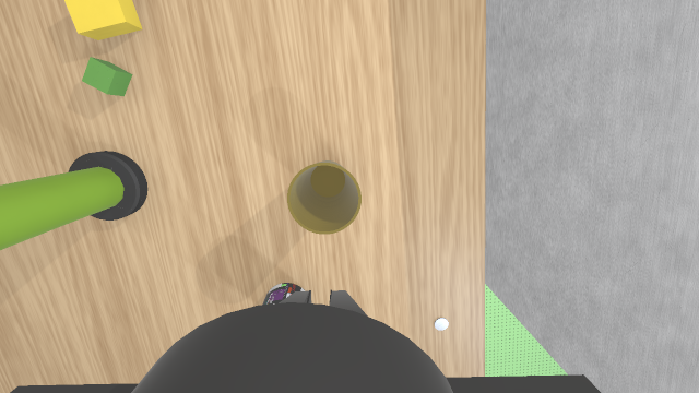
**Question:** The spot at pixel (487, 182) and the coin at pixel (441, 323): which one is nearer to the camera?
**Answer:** Between the spot at pixel (487, 182) and the coin at pixel (441, 323), the lens is nearest to the coin at pixel (441, 323).

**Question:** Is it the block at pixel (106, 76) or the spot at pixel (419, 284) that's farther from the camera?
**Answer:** Of the two, the block at pixel (106, 76) and the spot at pixel (419, 284), the farther is the spot at pixel (419, 284).

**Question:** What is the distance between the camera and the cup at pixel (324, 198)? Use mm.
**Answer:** Seen from the camera, the cup at pixel (324, 198) lies at a depth of 415 millimetres.

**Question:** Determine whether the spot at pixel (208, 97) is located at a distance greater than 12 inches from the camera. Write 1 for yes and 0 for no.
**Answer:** 1

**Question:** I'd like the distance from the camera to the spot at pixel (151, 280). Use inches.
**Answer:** The spot at pixel (151, 280) is at a depth of 17.5 inches.

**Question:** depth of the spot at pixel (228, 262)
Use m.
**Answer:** Measured from the camera, the spot at pixel (228, 262) is 0.442 metres away.

